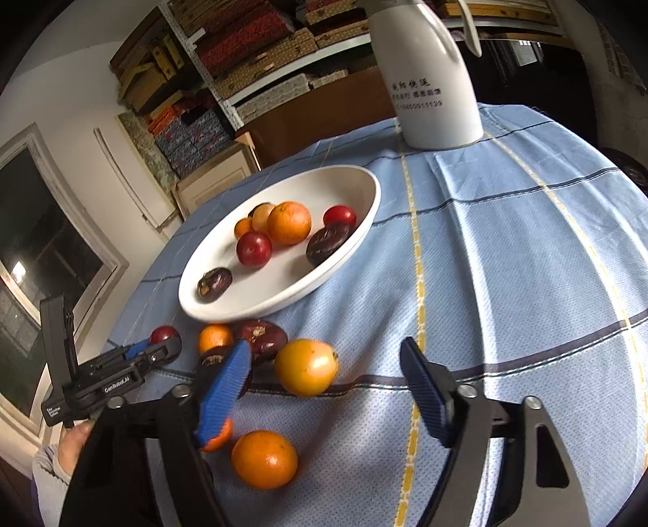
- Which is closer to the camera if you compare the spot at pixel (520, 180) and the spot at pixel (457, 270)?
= spot at pixel (457, 270)
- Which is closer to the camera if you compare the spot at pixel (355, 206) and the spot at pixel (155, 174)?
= spot at pixel (355, 206)
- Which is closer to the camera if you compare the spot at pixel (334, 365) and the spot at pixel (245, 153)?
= spot at pixel (334, 365)
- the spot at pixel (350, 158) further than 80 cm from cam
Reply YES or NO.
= NO
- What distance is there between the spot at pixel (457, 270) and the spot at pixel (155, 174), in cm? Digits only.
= 171.3
